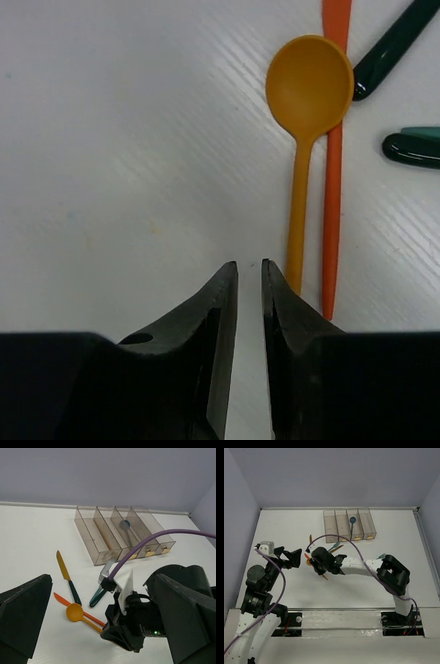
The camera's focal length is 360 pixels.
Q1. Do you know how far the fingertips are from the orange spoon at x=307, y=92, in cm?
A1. 8.8 cm.

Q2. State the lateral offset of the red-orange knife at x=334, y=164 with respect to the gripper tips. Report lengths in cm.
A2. 4.0 cm right.

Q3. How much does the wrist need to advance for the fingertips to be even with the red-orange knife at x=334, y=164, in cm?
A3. 5.3 cm.

